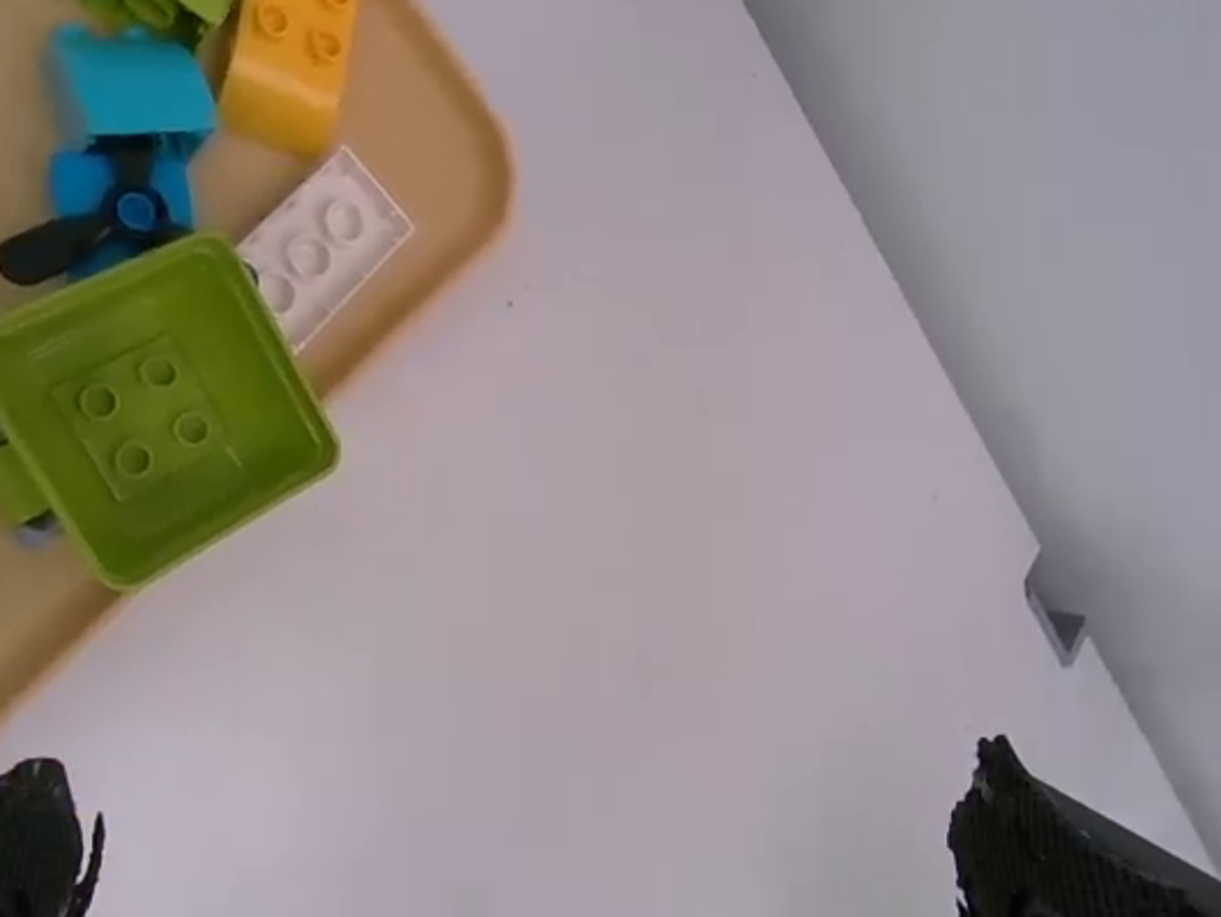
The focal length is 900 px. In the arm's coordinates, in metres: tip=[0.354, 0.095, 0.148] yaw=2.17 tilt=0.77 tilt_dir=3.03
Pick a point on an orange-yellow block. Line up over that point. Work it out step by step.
Orange-yellow block: pixel (293, 38)
Spot straight below the gripper: (158, 669)
Offset right in the image ≈ 0.025 m
Offset up in the image ≈ 0.177 m
Image right, in the arm's axes = (cos(yaw), sin(yaw)) = (cos(2.17), sin(2.17)) = (-0.564, 0.826)
Image up, in the arm's axes = (-sin(yaw), cos(yaw)) = (-0.826, -0.564)
Move = offset right × image right + offset up × image up = 0.025 × (-0.564, 0.826) + 0.177 × (-0.826, -0.564) = (-0.160, -0.079) m
Goal = tip + move = (0.354, 0.095) + (-0.160, -0.079) = (0.194, 0.016) m
Length of the move = √((-0.160)² + (-0.079)²) = 0.178 m
Lined up already (within 0.02 m)? 0.178 ≥ 0.02, so no
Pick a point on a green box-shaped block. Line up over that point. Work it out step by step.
Green box-shaped block: pixel (155, 408)
Spot straight below the gripper: (158, 669)
Offset right in the image ≈ -0.008 m
Offset up in the image ≈ 0.067 m
Image right, in the arm's axes = (cos(yaw), sin(yaw)) = (cos(2.17), sin(2.17)) = (-0.564, 0.826)
Image up, in the arm's axes = (-sin(yaw), cos(yaw)) = (-0.826, -0.564)
Move = offset right × image right + offset up × image up = -0.008 × (-0.564, 0.826) + 0.067 × (-0.826, -0.564) = (-0.051, -0.044) m
Goal = tip + move = (0.354, 0.095) + (-0.051, -0.044) = (0.303, 0.051) m
Length of the move = √((-0.051)² + (-0.044)²) = 0.067 m
Lined up already (within 0.02 m)? 0.067 ≥ 0.02, so no
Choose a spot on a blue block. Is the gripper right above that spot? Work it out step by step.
Blue block: pixel (127, 91)
Spot straight below the gripper: (158, 669)
Offset right in the image ≈ -0.019 m
Offset up in the image ≈ 0.145 m
Image right, in the arm's axes = (cos(yaw), sin(yaw)) = (cos(2.17), sin(2.17)) = (-0.564, 0.826)
Image up, in the arm's axes = (-sin(yaw), cos(yaw)) = (-0.826, -0.564)
Move = offset right × image right + offset up × image up = -0.019 × (-0.564, 0.826) + 0.145 × (-0.826, -0.564) = (-0.109, -0.097) m
Goal = tip + move = (0.354, 0.095) + (-0.109, -0.097) = (0.245, -0.002) m
Length of the move = √((-0.109)² + (-0.097)²) = 0.146 m
Lined up (within 0.02 m)? 0.146 ≥ 0.02, so no
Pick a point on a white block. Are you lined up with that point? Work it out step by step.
White block: pixel (328, 247)
Spot straight below the gripper: (158, 669)
Offset right in the image ≈ 0.040 m
Offset up in the image ≈ 0.123 m
Image right, in the arm's axes = (cos(yaw), sin(yaw)) = (cos(2.17), sin(2.17)) = (-0.564, 0.826)
Image up, in the arm's axes = (-sin(yaw), cos(yaw)) = (-0.826, -0.564)
Move = offset right × image right + offset up × image up = 0.040 × (-0.564, 0.826) + 0.123 × (-0.826, -0.564) = (-0.124, -0.036) m
Goal = tip + move = (0.354, 0.095) + (-0.124, -0.036) = (0.230, 0.059) m
Length of the move = √((-0.124)² + (-0.036)²) = 0.129 m
Lined up (within 0.02 m)? 0.129 ≥ 0.02, so no
